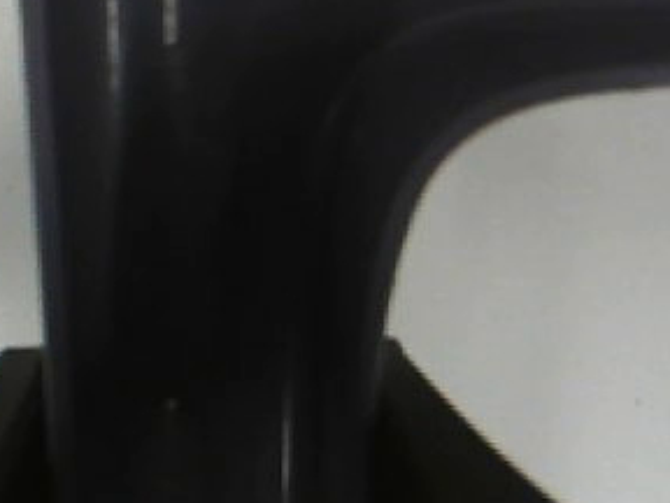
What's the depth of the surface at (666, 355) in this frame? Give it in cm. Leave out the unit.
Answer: 20.2
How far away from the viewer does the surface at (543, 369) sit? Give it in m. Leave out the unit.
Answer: 0.200
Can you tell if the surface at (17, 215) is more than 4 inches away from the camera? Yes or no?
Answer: yes
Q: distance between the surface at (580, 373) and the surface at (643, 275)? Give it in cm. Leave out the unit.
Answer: 1.9
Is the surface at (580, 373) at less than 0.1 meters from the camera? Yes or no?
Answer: no
